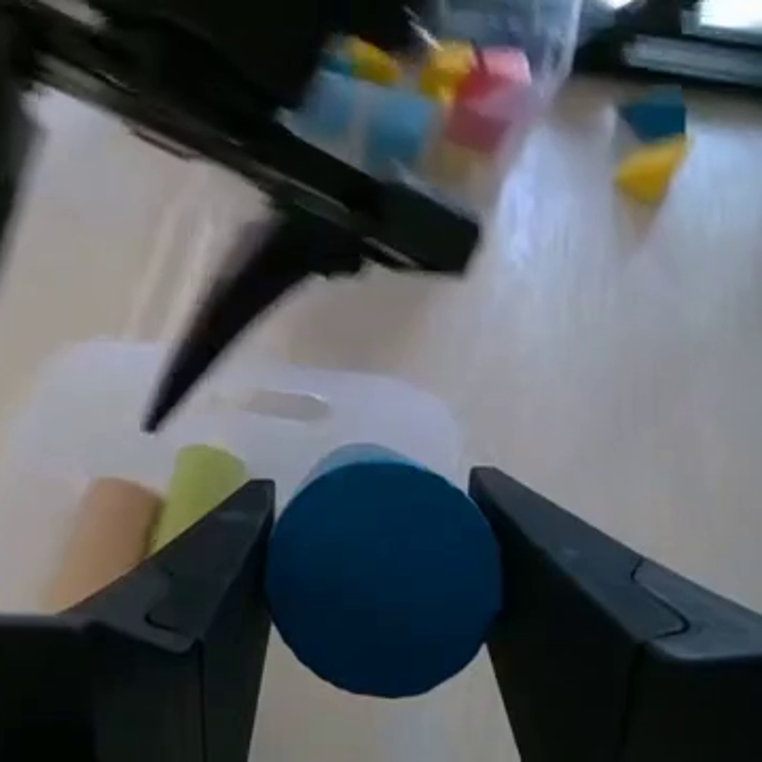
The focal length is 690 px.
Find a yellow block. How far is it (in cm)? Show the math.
Location: (644, 176)
Edges: (633, 197), (662, 143)
Apparent span = sqrt((662 - 633)**2 + (197 - 143)**2) = 61 px
True span ~ 3.6 cm
Distance from the camera = focal length * true span / apparent span = 690 * 3.6 / 61 = 40.7 cm
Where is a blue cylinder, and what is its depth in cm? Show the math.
Location: (382, 553)
Edges: (276, 524), (488, 630)
Apparent span = sqrt((488 - 276)**2 + (630 - 524)**2) = 237 px
True span ~ 2.8 cm
Distance from the camera = focal length * true span / apparent span = 690 * 2.8 / 237 = 8.2 cm
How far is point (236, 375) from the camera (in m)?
0.321
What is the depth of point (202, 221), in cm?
37.4
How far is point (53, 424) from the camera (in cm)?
30.0
